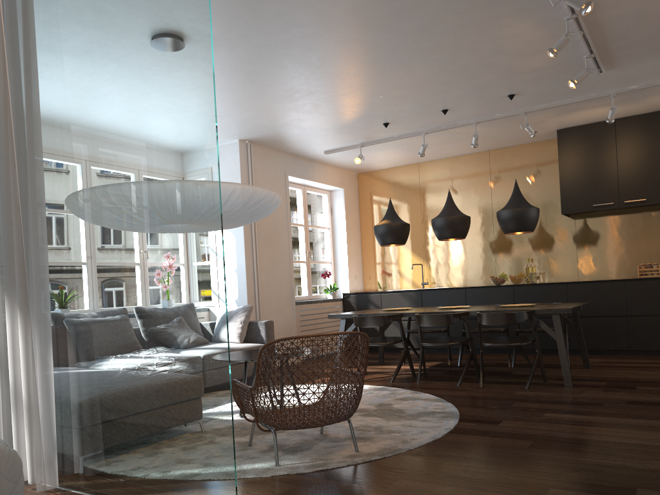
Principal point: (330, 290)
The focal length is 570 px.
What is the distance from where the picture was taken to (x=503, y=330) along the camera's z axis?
626 cm

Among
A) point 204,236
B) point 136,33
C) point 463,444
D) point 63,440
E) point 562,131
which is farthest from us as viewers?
point 562,131

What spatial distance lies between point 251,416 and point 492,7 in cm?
338

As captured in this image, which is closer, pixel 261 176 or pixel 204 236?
pixel 204 236

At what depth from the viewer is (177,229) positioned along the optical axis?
2.43 metres

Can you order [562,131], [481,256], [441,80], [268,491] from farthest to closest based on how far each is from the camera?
1. [481,256]
2. [562,131]
3. [441,80]
4. [268,491]

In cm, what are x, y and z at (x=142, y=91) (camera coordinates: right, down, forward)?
(-83, -88, 252)

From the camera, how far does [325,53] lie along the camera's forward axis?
4.43 metres

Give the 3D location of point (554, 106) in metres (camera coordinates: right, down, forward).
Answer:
(2.37, -1.95, 6.02)

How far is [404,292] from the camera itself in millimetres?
8034

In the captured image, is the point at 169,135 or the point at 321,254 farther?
the point at 321,254

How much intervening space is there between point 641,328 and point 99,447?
5942 millimetres

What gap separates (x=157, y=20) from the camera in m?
2.46

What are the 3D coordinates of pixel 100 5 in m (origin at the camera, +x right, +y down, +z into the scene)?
(-1.07, -1.33, 2.66)

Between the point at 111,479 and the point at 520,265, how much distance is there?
21.0 ft

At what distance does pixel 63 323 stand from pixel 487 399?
318 centimetres

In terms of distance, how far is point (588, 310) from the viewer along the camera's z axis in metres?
6.75

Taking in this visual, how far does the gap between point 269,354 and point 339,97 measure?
10.9 feet

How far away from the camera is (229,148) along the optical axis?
22.5 ft

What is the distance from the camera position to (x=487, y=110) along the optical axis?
6.15 m

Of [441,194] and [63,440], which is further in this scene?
[441,194]

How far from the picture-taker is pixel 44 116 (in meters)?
2.92

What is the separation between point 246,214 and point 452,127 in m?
3.68
